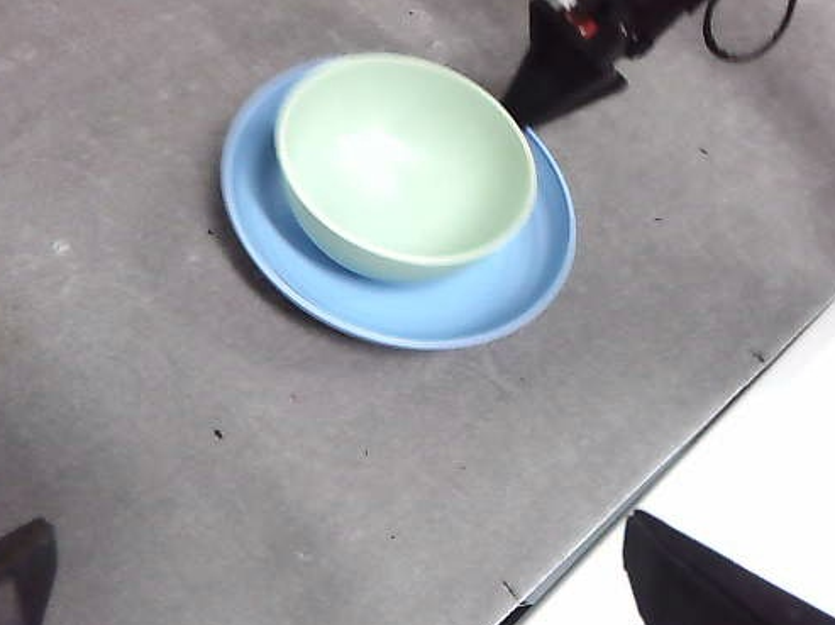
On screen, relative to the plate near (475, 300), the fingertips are lower.
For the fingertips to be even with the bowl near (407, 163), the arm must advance 38.4 cm.
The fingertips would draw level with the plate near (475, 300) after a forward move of 30.9 cm.
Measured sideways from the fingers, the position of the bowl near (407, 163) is 3.9 cm to the right.
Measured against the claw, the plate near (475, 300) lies right.
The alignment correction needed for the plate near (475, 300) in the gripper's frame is 7.3 cm to the right and 5.3 cm down.
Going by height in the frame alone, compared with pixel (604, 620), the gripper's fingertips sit higher.
